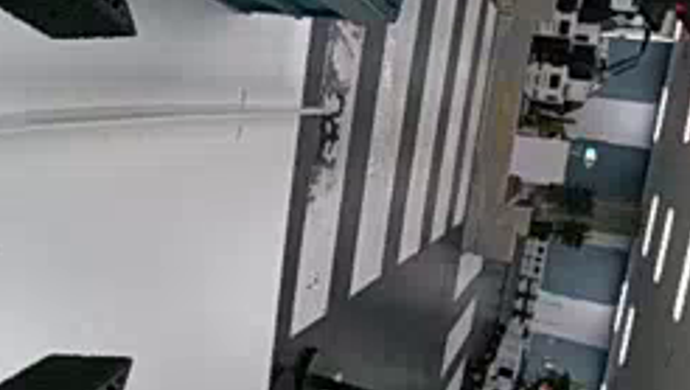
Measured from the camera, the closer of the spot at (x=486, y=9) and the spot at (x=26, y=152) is the spot at (x=26, y=152).
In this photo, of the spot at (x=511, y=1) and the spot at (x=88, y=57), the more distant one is the spot at (x=511, y=1).
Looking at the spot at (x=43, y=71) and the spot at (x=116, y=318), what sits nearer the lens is the spot at (x=43, y=71).
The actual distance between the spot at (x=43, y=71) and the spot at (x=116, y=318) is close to 21.4 cm.
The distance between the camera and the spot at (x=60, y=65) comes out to 41.1 cm.
